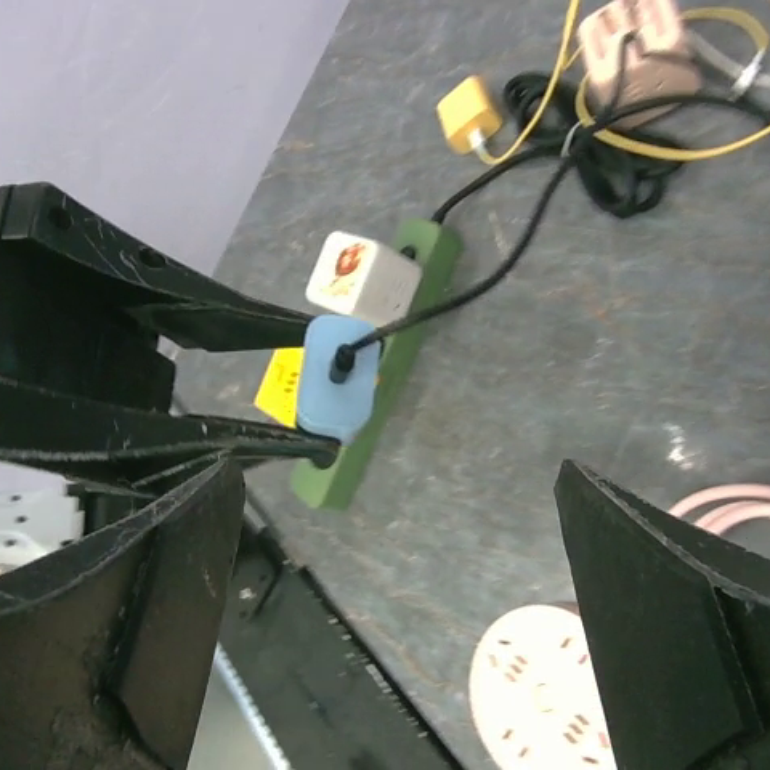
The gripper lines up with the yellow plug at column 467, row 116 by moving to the right.
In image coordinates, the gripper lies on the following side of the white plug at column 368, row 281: right.
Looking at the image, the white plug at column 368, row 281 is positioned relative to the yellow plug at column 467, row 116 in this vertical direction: down.
